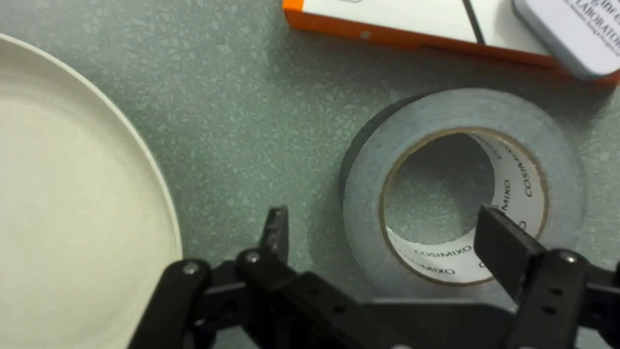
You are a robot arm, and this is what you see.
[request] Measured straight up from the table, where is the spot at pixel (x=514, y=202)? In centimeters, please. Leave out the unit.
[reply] 2.4
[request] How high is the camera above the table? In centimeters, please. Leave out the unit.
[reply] 21.9
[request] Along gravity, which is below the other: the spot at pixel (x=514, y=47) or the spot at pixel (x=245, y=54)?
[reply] spot at pixel (x=245, y=54)
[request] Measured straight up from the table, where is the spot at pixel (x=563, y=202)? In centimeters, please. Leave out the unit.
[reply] 5.0
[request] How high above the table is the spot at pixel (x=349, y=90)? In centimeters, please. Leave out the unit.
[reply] 0.0
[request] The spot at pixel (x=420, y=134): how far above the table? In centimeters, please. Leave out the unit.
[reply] 6.1
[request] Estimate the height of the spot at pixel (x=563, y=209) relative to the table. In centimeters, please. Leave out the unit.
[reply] 5.0
